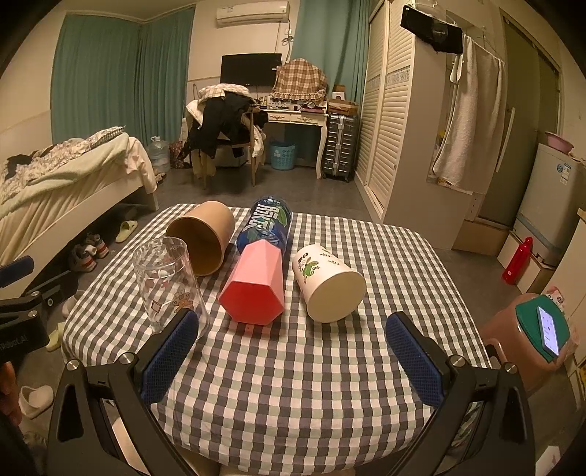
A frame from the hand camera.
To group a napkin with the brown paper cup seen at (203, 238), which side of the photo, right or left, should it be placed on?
left
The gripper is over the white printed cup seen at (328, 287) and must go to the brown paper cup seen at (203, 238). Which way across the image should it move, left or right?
left
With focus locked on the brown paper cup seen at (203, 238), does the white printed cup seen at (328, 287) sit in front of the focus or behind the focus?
in front of the focus
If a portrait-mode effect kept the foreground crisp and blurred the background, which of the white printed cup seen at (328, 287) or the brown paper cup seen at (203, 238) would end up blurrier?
the brown paper cup
